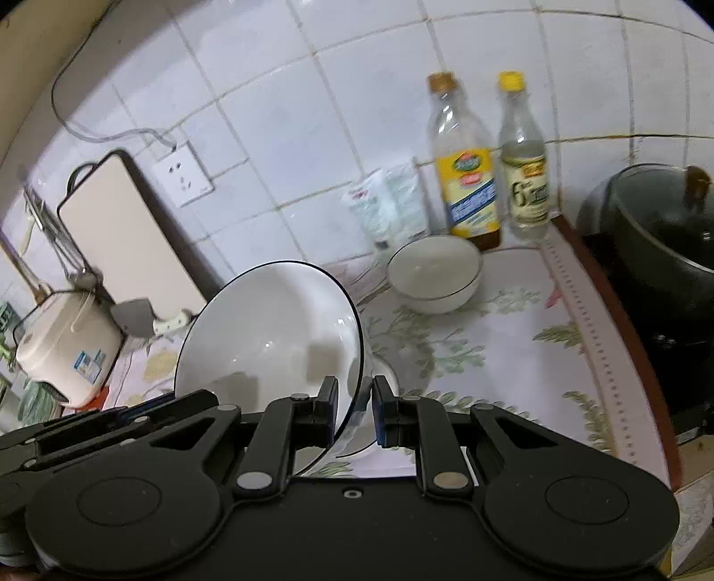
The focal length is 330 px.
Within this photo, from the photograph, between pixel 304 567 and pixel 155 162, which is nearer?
pixel 304 567

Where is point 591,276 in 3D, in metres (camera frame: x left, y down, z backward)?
(-0.320, -0.046, -0.360)

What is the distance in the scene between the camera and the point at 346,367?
0.172 m

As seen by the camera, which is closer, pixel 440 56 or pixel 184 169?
pixel 440 56

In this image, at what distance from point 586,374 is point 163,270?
67.8 cm

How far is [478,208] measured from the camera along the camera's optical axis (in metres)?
0.415

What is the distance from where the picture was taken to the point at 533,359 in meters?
0.328

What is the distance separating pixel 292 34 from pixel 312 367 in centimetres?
40.1

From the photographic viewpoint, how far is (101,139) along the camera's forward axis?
393mm

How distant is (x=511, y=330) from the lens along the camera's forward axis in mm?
363

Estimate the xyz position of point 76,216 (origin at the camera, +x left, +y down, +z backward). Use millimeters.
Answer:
(563, -192, -484)

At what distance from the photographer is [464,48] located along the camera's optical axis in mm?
304

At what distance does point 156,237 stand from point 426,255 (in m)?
0.456

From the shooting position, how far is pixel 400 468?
11.88 inches

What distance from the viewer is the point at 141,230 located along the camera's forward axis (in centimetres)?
50.0

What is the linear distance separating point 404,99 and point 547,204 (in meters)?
0.247

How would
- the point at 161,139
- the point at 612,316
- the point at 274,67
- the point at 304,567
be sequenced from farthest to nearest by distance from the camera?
the point at 161,139, the point at 274,67, the point at 612,316, the point at 304,567

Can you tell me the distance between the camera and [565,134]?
0.364m

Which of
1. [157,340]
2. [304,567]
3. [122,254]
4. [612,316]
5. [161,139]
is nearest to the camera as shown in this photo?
[304,567]

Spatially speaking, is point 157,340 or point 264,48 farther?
point 157,340

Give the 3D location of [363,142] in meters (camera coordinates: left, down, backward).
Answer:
(-0.016, -0.234, -0.421)

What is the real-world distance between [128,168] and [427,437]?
595 mm

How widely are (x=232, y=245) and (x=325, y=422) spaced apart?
53.8 cm
